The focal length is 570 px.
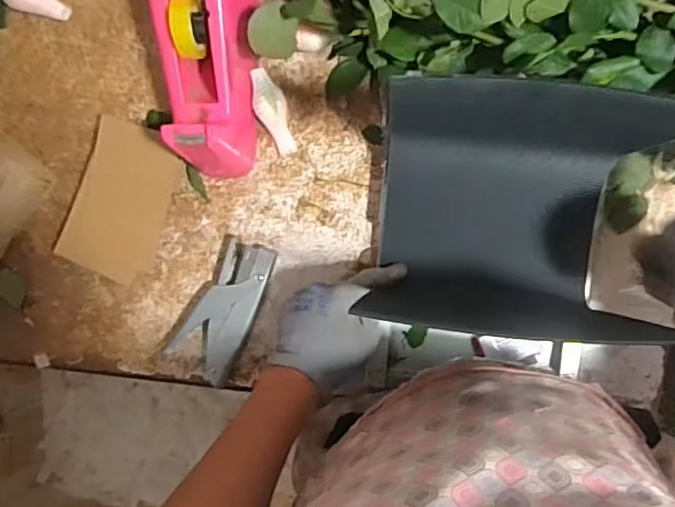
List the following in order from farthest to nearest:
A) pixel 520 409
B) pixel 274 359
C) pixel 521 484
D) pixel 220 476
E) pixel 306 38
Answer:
pixel 306 38
pixel 274 359
pixel 220 476
pixel 520 409
pixel 521 484

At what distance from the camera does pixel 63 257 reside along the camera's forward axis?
618mm

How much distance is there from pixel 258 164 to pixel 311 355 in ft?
0.729

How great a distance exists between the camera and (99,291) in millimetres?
625

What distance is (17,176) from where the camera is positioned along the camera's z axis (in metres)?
0.588

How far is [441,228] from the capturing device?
56.2 cm

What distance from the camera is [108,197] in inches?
24.30

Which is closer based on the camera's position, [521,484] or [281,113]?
[521,484]

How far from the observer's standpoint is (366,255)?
0.601 metres

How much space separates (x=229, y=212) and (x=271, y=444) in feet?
0.833

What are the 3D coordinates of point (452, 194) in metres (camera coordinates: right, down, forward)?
(0.113, -0.056, 0.553)

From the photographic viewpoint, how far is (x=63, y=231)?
62.4cm

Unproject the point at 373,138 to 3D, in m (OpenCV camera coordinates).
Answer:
(0.040, -0.116, 0.599)

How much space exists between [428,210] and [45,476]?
44.68 inches

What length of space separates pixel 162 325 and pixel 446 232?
0.313 m

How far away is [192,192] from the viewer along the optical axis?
0.616 m

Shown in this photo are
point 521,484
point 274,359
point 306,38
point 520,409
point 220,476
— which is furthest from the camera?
point 306,38

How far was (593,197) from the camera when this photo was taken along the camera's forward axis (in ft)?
1.793

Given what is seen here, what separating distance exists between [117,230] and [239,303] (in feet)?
0.488

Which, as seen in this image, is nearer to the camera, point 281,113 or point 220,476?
point 220,476

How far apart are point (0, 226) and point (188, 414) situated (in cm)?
72.1

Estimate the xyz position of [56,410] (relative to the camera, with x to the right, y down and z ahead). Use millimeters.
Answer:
(-590, 337, 1248)

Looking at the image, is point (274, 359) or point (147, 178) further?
point (147, 178)
